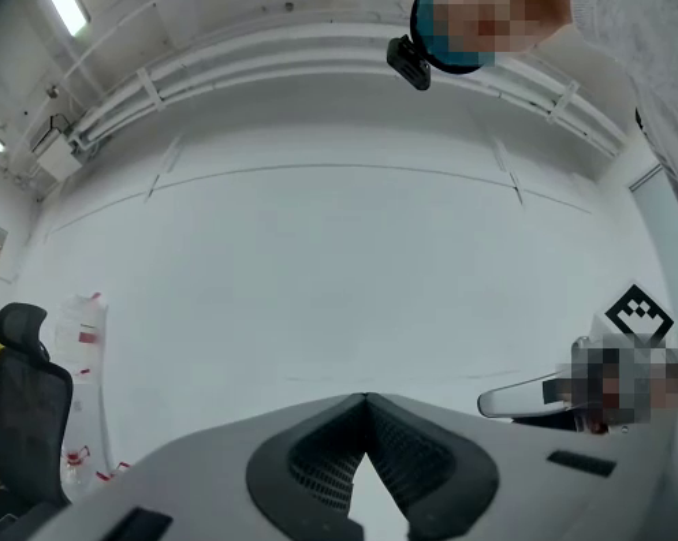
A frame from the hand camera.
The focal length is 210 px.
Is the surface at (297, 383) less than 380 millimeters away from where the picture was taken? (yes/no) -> No.
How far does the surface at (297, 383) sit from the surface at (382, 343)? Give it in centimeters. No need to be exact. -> I get 37 centimeters.
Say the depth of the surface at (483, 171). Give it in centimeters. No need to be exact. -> Depth: 108 centimeters.
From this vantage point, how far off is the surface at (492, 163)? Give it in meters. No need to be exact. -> 1.12 meters, roughly.
